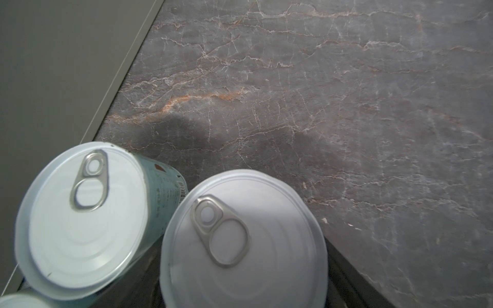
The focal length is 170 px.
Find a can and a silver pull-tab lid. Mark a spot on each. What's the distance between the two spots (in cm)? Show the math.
Can: at (244, 252), depth ≈ 7.7 cm
Silver pull-tab lid: at (213, 216), depth ≈ 8.3 cm
Gap across the image ≈ 2.0 cm
Depth gap = 8.3 − 7.7 = 0.6 cm
Total distance = √(gap across the image² + depth gap²) = √(2.0² + 0.6²) = 2.1 cm
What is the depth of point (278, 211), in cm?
8.2
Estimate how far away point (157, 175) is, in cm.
10.8
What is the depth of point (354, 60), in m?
0.178
